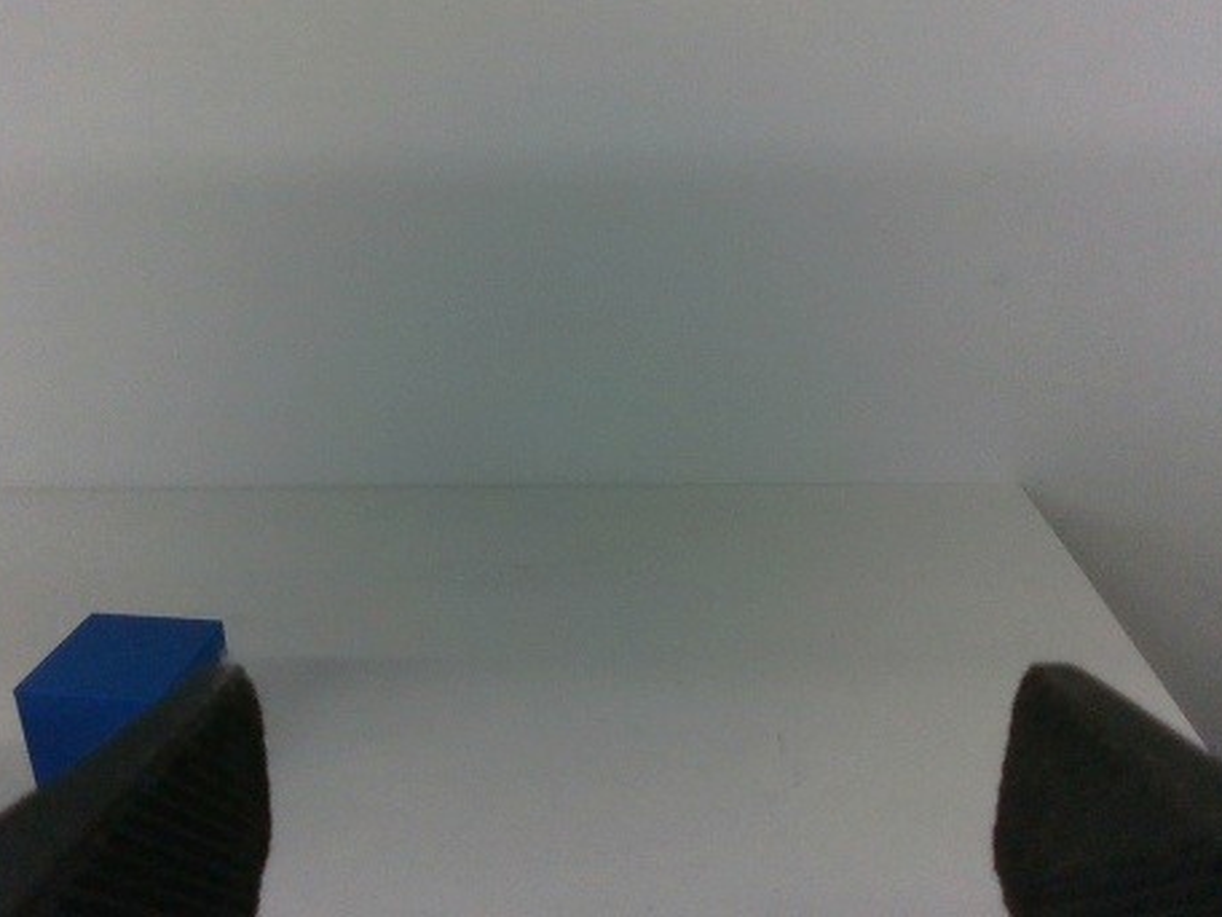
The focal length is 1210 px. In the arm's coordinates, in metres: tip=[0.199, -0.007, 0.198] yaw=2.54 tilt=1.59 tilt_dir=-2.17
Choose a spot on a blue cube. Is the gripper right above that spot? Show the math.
Blue cube: at (116, 695)
Spot straight below the gripper: below the image
Offset right in the image ≈ -0.155 m
Offset up in the image ≈ 0.236 m
Image right, in the arm's axes = (cos(yaw), sin(yaw)) = (cos(2.54), sin(2.54)) = (-0.824, 0.566)
Image up, in the arm's axes = (-sin(yaw), cos(yaw)) = (-0.566, -0.824)
Move = offset right × image right + offset up × image up = -0.155 × (-0.824, 0.566) + 0.236 × (-0.566, -0.824) = (-0.006, -0.282) m
New position = tip + move = (0.199, -0.007) + (-0.006, -0.282) = (0.193, -0.289) m
Length of the move = √((-0.006)² + (-0.282)²) = 0.282 m
Lined up (within 0.02 m)? 0.282 ≥ 0.02, so no
